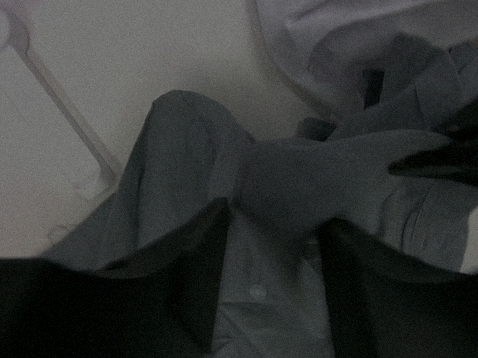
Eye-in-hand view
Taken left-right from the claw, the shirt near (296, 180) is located 0.01m to the right.
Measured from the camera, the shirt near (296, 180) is 0.13m away.
